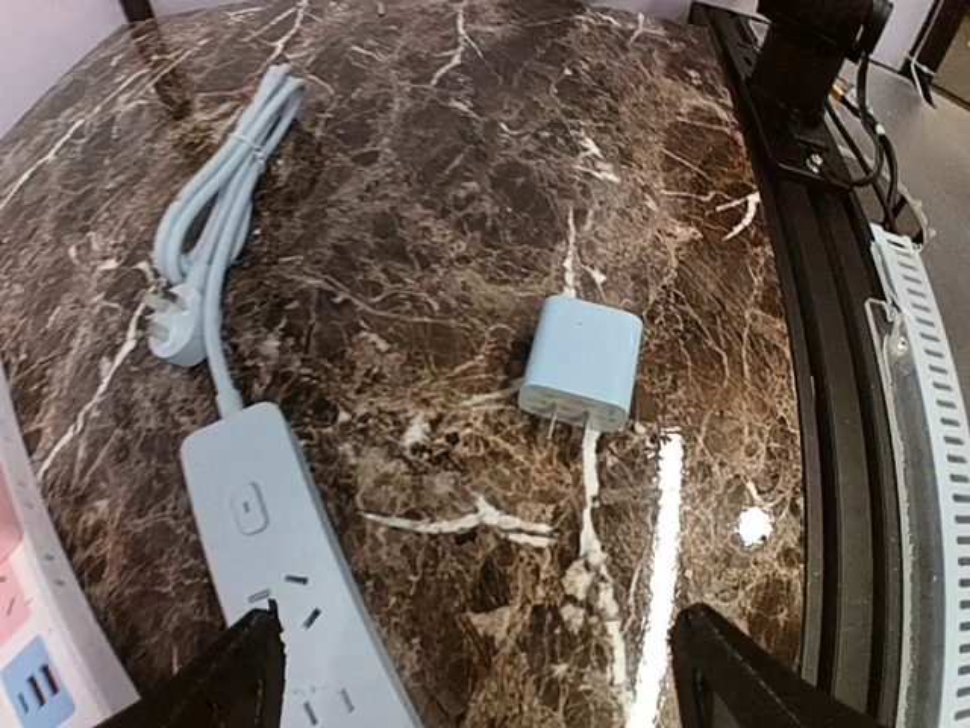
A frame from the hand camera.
[request] Suppose the frame were flipped horizontally; would the grey power strip at (270,545) then be rightward of the white cube adapter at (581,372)?
[reply] yes
[request] Scanning the photo from right to left, which object comes up first: the grey power strip at (270,545) or the white cube adapter?
[reply] the white cube adapter
[request] If the gripper moved left, as seen from its wrist camera, would that carry it toward the white power strip at (65,655)?
[reply] yes
